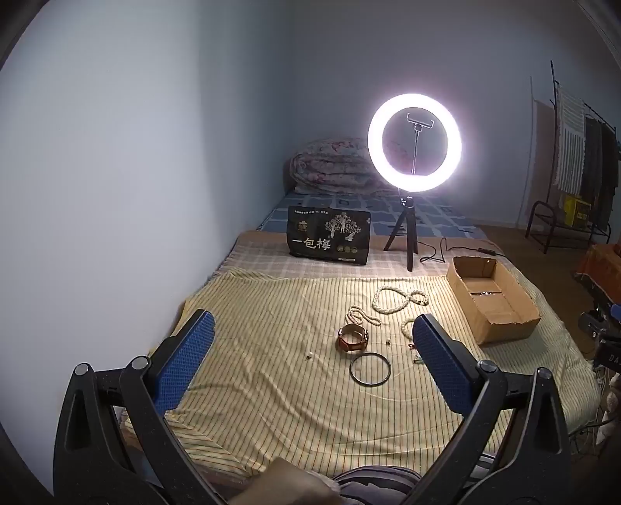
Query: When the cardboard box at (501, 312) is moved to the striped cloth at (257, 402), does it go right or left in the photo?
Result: left
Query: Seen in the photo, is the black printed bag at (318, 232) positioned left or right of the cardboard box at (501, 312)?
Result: left
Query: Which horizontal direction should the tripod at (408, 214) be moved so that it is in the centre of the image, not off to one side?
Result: left
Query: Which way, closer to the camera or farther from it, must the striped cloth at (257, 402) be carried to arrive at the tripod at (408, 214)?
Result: farther
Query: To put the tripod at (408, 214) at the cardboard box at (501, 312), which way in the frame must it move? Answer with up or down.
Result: down
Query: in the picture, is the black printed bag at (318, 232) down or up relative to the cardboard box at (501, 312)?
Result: up
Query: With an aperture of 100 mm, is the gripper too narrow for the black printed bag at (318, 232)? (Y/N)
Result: Y
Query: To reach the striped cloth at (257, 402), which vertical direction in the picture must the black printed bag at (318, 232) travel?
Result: down
